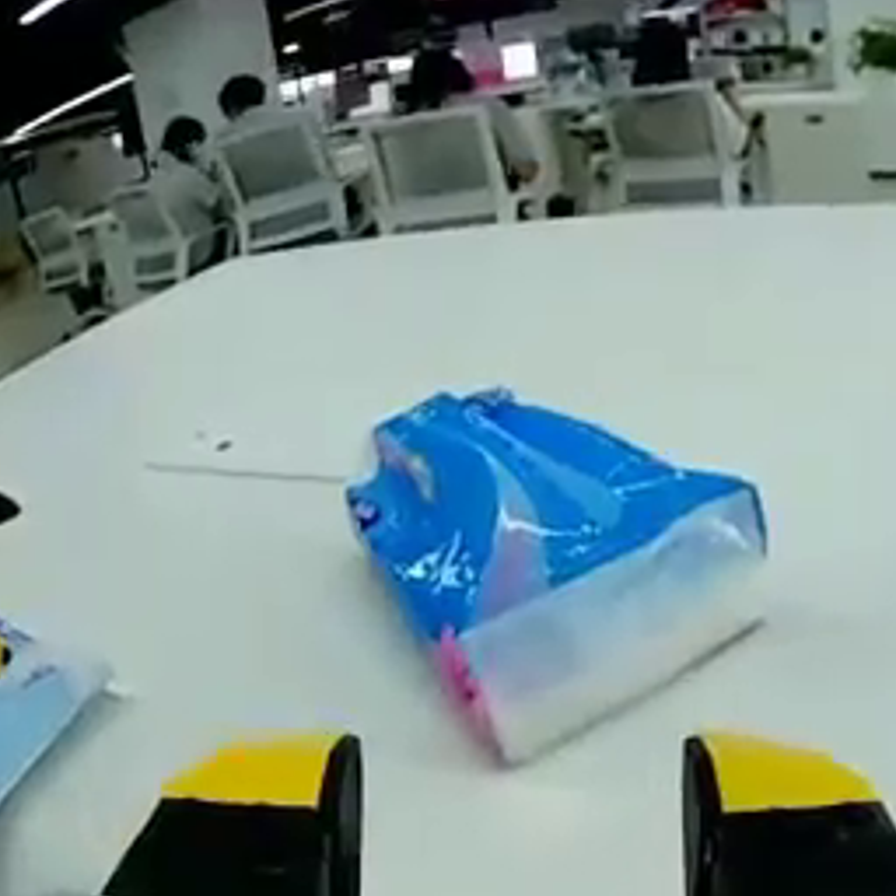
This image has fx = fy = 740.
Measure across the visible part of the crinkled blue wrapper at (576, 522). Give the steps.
Real span ≈ 9.7 cm
Edge pixels: (406, 619), (674, 467)
Span in pixels = √((674 − 406)² + (619 − 467)²) = 308 px
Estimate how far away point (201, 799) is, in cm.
8.0
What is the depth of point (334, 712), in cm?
23.5
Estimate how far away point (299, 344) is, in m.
0.620
